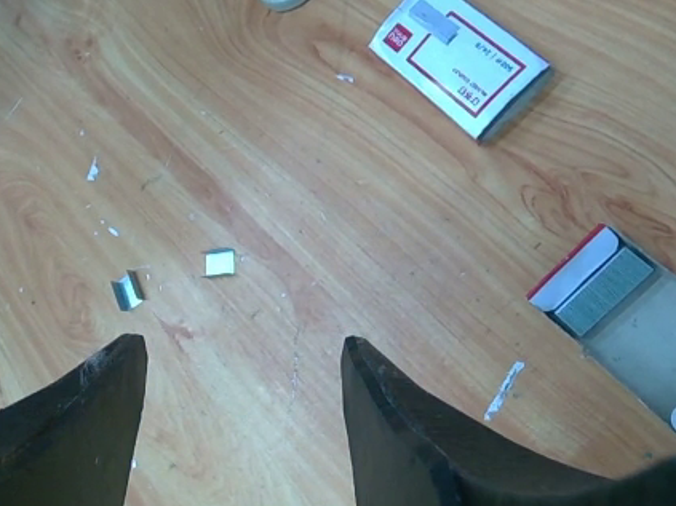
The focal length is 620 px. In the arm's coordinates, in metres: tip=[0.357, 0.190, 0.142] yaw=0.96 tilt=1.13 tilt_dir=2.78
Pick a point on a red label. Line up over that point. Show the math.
Red label: at (398, 35)
Spot straight below the gripper: (395, 370)
Error right in the image ≈ 0.013 m
Error up in the image ≈ 0.142 m
Image right, in the arm's axes = (cos(yaw), sin(yaw)) = (cos(0.96), sin(0.96)) = (0.574, 0.819)
Image up, in the arm's axes = (-sin(yaw), cos(yaw)) = (-0.819, 0.574)
Move = error right * image right + error up * image up = 0.013 * (0.574, 0.819) + 0.142 * (-0.819, 0.574) = (-0.109, 0.092) m
Goal = tip + move = (0.357, 0.190) + (-0.109, 0.092) = (0.248, 0.282) m
Distance to move = sqrt((-0.109)^2 + 0.092^2) = 0.143 m
Lined up already (within 0.02 m)? 0.143 >= 0.02, so no
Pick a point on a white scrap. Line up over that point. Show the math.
White scrap: at (520, 366)
Spot straight below the gripper: (395, 370)
Error right in the image ≈ 0.049 m
Error up in the image ≈ 0.000 m
Image right, in the arm's axes = (cos(yaw), sin(yaw)) = (cos(0.96), sin(0.96)) = (0.574, 0.819)
Image up, in the arm's axes = (-sin(yaw), cos(yaw)) = (-0.819, 0.574)
Move = error right * image right + error up * image up = 0.049 * (0.574, 0.819) + 0.000 * (-0.819, 0.574) = (0.028, 0.040) m
Goal = tip + move = (0.357, 0.190) + (0.028, 0.040) = (0.385, 0.230) m
Distance to move = sqrt(0.028^2 + 0.040^2) = 0.049 m
Lined up already (within 0.02 m)? 0.049 >= 0.02, so no
